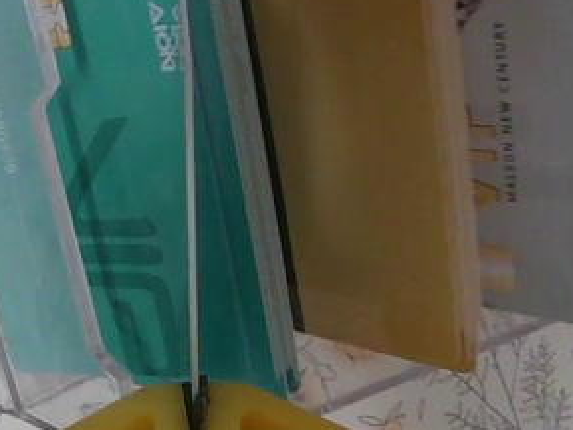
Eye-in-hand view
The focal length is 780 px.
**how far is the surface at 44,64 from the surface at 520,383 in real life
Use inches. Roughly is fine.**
9 inches

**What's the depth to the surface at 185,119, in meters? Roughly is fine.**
0.13 meters

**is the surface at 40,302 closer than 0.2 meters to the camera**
Yes

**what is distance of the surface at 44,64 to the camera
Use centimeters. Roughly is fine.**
13 centimeters

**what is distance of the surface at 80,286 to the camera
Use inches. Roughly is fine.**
6 inches

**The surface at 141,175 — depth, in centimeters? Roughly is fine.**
14 centimeters

